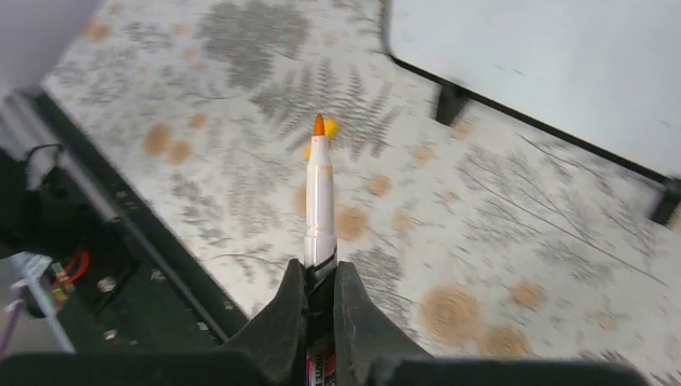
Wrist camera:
Distance, the orange marker at x=317, y=202 to pixel x=675, y=77?
Answer: About 224mm.
Could you estimate how much farther pixel x=559, y=314 is from the camera than the orange marker at x=317, y=202?
Answer: About 164mm.
which one is more distant pixel x=125, y=111 or pixel x=295, y=299
Answer: Pixel x=125, y=111.
Need depth of pixel x=661, y=33 from the camera.
Answer: About 245mm.
How much further from the camera does pixel x=53, y=50 appear to be than pixel x=675, y=77?
Answer: About 414mm.
For the log: distance between pixel x=559, y=314 and pixel x=125, y=111?
Answer: About 491mm.
Compute the depth of pixel x=310, y=60 in camera coordinates.
Answer: About 453mm.
Distance between pixel x=295, y=299 and pixel x=661, y=33 please
Answer: About 248mm.
